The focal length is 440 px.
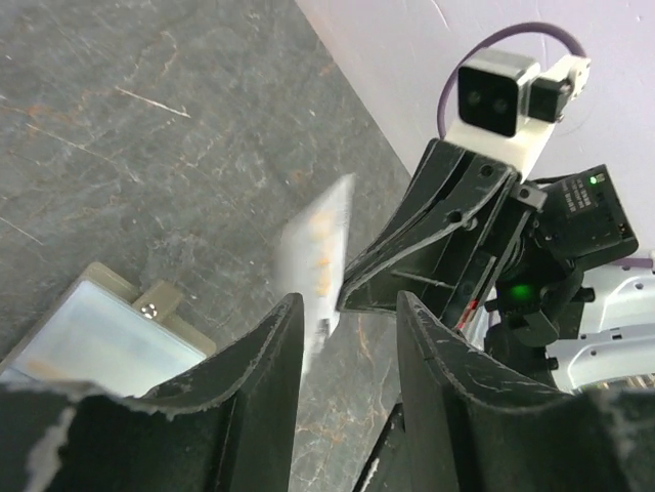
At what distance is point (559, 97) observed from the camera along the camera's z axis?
234 mm

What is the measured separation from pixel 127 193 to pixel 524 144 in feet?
0.976

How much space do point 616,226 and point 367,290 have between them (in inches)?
7.11

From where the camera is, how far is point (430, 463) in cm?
8.2

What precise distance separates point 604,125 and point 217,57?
1.726 ft

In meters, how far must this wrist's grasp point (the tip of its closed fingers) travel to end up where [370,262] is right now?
0.076

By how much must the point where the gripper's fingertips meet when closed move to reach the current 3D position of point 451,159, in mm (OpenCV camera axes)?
(66, -70, 107)

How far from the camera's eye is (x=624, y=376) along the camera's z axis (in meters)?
0.407

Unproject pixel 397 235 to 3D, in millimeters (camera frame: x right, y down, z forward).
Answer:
(38, -6, 236)

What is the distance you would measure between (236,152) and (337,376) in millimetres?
251

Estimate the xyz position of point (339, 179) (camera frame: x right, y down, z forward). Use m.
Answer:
(0.016, -0.086, 0.578)

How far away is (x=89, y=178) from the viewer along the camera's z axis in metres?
0.347

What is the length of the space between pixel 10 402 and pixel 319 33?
30.19 inches

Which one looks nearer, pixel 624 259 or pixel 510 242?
pixel 510 242

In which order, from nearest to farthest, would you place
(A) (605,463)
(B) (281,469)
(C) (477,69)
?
(A) (605,463), (B) (281,469), (C) (477,69)

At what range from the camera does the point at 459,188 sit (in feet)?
0.798

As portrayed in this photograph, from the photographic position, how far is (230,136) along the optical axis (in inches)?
18.55

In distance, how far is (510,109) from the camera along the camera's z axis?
247 mm

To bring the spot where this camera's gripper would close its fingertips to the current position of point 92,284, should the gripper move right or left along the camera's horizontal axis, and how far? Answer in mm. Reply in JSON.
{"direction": "left", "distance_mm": 155}

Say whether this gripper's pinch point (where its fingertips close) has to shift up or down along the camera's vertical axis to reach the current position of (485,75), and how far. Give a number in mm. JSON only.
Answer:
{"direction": "up", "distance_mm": 116}

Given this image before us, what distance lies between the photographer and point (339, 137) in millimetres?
619

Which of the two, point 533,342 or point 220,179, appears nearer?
point 533,342

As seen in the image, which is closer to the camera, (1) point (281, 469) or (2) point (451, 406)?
(2) point (451, 406)

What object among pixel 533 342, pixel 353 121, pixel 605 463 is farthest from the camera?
pixel 353 121

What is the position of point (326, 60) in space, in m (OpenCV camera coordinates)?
(0.000, -0.287, 0.687)

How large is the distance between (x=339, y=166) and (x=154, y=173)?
264 mm

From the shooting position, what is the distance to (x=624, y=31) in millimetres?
545
